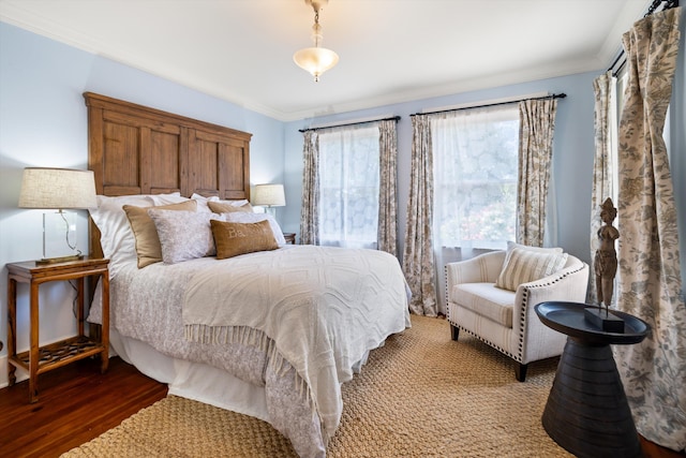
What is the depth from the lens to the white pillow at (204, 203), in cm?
319.7
